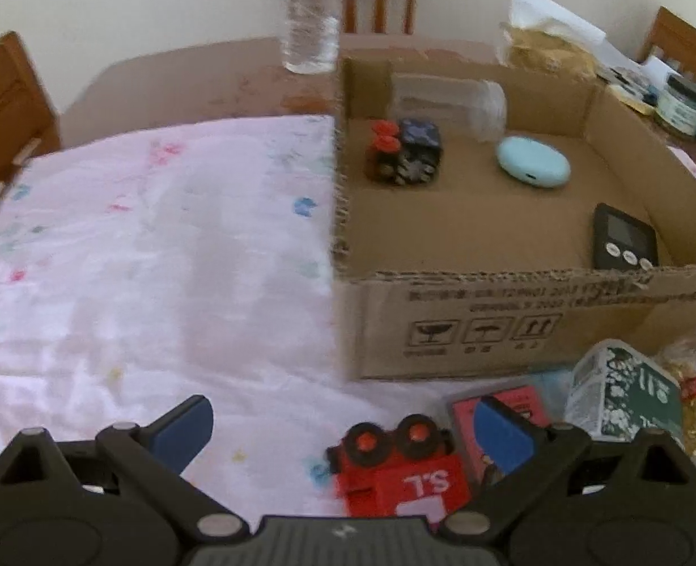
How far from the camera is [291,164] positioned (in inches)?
12.50

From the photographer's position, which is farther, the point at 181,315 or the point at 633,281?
the point at 181,315

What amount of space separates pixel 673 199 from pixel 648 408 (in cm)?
19.0

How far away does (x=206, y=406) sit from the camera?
13.1 cm

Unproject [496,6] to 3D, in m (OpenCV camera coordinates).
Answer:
(0.466, -0.872, 1.059)

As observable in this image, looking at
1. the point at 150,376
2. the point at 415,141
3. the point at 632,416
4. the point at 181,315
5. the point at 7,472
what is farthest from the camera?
the point at 415,141

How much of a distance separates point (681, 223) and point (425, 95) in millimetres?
217

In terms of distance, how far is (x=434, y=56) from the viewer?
509 millimetres

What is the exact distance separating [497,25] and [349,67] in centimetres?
114.1

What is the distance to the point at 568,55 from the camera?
43.5 centimetres

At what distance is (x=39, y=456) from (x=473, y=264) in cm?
22.3

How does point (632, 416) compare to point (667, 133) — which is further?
point (667, 133)

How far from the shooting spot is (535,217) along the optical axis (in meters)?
0.266

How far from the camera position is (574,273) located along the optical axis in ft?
0.483

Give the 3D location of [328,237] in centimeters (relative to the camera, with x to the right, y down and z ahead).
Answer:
(-1.2, -2.9, 26.6)

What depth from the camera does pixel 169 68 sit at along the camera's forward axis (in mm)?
483

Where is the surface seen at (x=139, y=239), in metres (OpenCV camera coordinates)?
(-0.140, -0.031, 0.260)

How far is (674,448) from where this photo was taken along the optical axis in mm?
68

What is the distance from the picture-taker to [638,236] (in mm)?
244

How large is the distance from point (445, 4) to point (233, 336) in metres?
1.266

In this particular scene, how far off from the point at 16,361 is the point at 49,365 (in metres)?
0.029

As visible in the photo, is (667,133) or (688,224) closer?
(688,224)

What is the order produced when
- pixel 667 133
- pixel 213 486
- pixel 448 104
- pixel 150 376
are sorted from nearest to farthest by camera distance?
pixel 213 486, pixel 150 376, pixel 448 104, pixel 667 133
